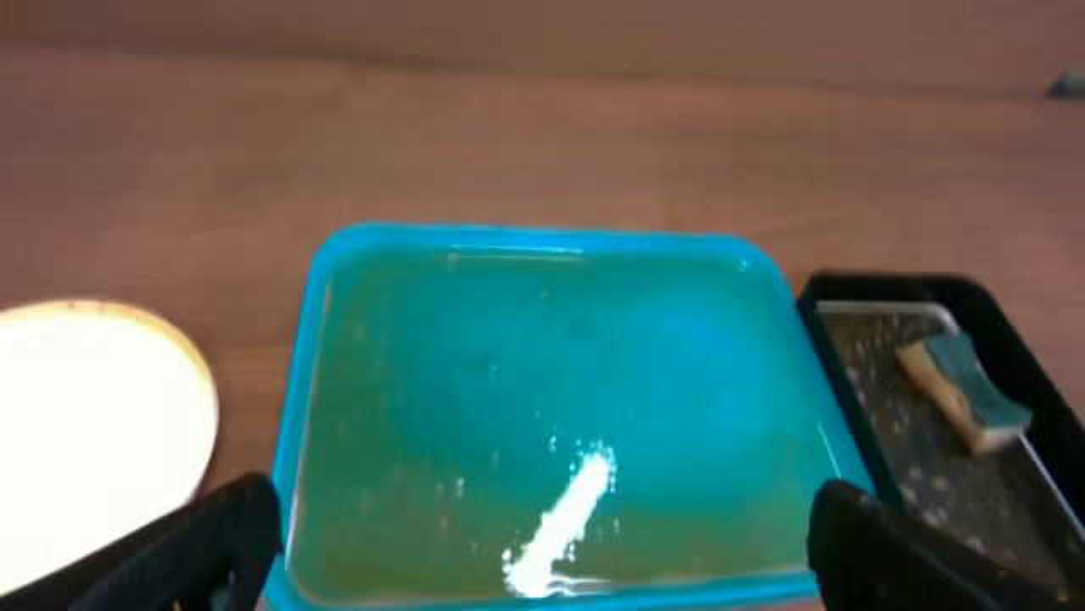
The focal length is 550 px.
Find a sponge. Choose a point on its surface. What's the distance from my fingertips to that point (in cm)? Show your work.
Where the fingertips would meet: pixel (539, 502), depth ≈ 9.5 cm
Sponge: pixel (989, 418), depth ≈ 43.2 cm
Ahead = object depth - fingertip depth = 43.2 - 9.5 = 33.7 cm
Right of the fingertips ≈ 35.4 cm
Down from the fingertips ≈ 5.5 cm
Total distance = √(ahead² + right² + down²) = √(33.7² + 35.4² + 5.5²) = 49.2 cm
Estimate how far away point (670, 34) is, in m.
0.66
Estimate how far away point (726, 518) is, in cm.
38.0
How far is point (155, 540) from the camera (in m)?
0.07
